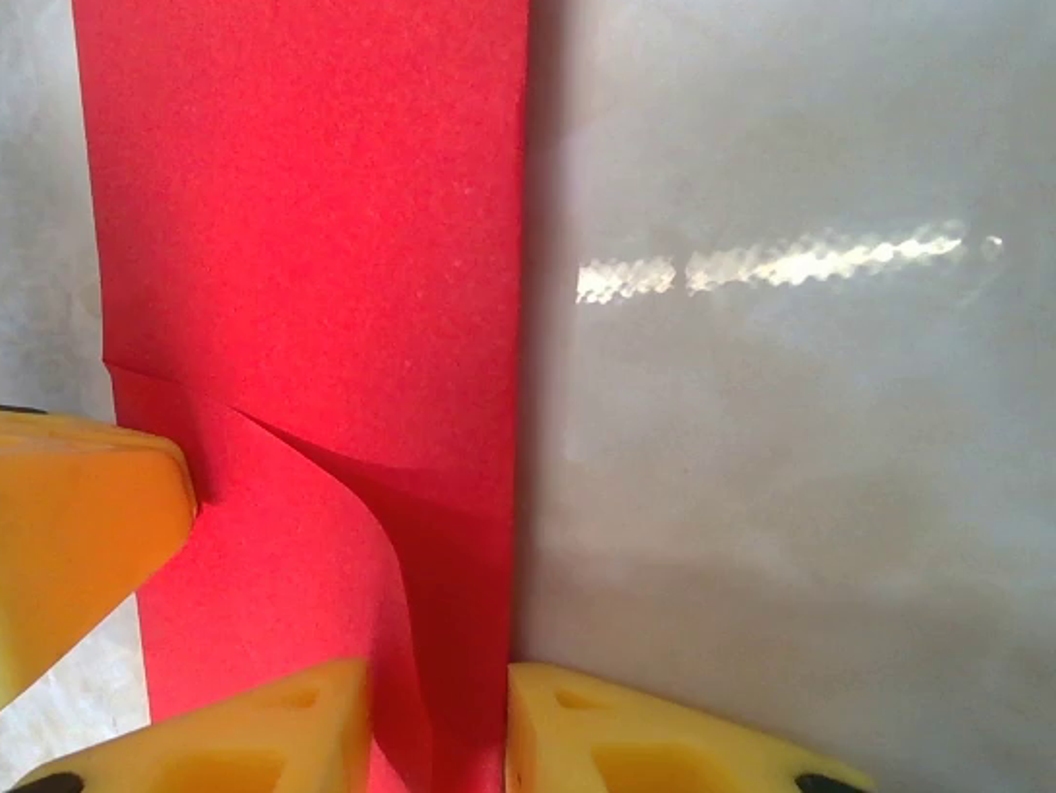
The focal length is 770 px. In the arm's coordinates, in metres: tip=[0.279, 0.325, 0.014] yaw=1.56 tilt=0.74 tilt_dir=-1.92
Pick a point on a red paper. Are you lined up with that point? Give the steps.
Red paper: at (305, 97)
Spot straight below the gripper: (441, 693)
Error right in the picture ≈ -0.018 m
Error up in the picture ≈ 0.071 m
Picture right, in the arm's axes = (cos(yaw), sin(yaw)) = (cos(1.56), sin(1.56)) = (0.011, 1.000)
Picture up, in the arm's axes = (-sin(yaw), cos(yaw)) = (-1.000, 0.011)
Move = error right × picture right + error up × picture up = -0.018 × (0.011, 1.000) + 0.071 × (-1.000, 0.011) = (-0.071, -0.017) m
New position = tip + move = (0.279, 0.325) + (-0.071, -0.017) = (0.208, 0.308) m
Distance to move = √((-0.071)² + (-0.017)²) = 0.073 m
Lined up (within 0.02 m)? 0.073 ≥ 0.02, so no
